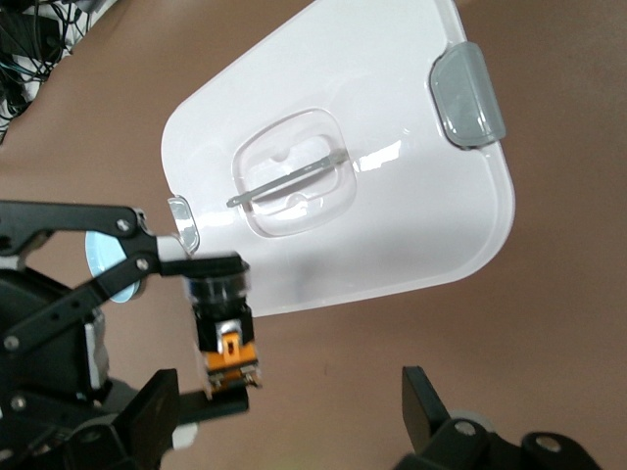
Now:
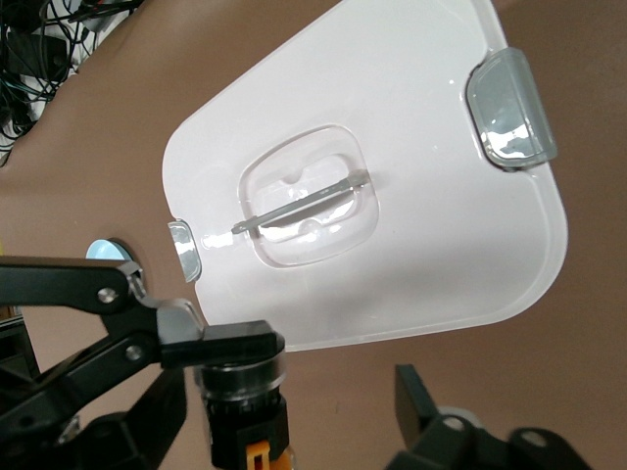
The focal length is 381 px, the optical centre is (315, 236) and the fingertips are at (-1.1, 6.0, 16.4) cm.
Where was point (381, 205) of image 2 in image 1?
[358, 180]
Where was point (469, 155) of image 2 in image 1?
[432, 135]
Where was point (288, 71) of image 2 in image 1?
[276, 59]
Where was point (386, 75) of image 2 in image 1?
[362, 64]
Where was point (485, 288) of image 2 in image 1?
[443, 252]
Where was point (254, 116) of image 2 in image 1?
[246, 99]
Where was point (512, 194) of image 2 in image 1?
[468, 170]
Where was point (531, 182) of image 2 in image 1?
[483, 159]
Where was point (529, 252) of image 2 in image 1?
[480, 220]
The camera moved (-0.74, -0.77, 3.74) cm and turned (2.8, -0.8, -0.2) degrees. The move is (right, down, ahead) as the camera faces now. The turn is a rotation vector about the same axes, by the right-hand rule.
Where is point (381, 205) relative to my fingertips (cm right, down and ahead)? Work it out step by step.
In image 1: (358, 180)
Lens distortion: small
With the camera's turn undone = (358, 180) rotated by (-2.8, 0.8, 0.2) degrees = (363, 199)
Disparity in x = 363 − 381 = -18 px
Pixels from centre = 363 − 315 = 48 px
Depth = (focal length × move right − pixels from centre × move ahead) / disparity = (381 × (-0.74) − 48 × 3.74) / (-18) = (-281.94 − 179.52) / (-18) = -461.46 / (-18) = 25.6 cm
Right of the camera = (x − centre x) × depth / focal length = (381 − 315) × 25.6 / 381 = 4.4 cm
Down from the camera = (y − centre y) × depth / focal length = (205 − 236) × 25.6 / 381 = -2.1 cm
From the fingertips = (right, down, depth) − fingertips = (4.4, -2.1, 25.6) − (-1.1, 6.0, 16.4) = (5.5, -8.1, 9.2) cm
Would closing now pinch that exact spot? no
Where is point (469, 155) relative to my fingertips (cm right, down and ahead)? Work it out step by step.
In image 1: (432, 135)
Lens distortion: small
With the camera's turn undone = (432, 135) rotated by (-2.8, 0.8, 0.2) degrees = (437, 155)
Disparity in x = 437 − 469 = -32 px
Pixels from centre = 437 − 315 = 122 px
Depth = (focal length × move right − pixels from centre × move ahead) / disparity = (381 × (-0.74) − 122 × 3.74) / (-32) = (-281.94 − 456.28) / (-32) = -738.22 / (-32) = 23.1 cm
Right of the camera = (x − centre x) × depth / focal length = (469 − 315) × 23.1 / 381 = 9.3 cm
Down from the camera = (y − centre y) × depth / focal length = (155 − 236) × 23.1 / 381 = -4.9 cm
From the fingertips = (right, down, depth) − fingertips = (9.3, -4.9, 23.1) − (-1.1, 6.0, 16.4) = (10.4, -10.9, 6.7) cm
Would closing now pinch that exact spot? no
